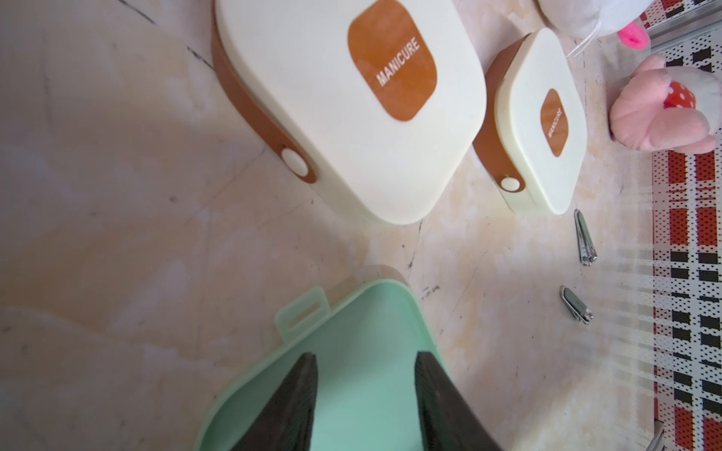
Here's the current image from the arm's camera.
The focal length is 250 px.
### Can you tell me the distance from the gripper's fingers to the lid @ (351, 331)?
Roughly 2.0 centimetres.

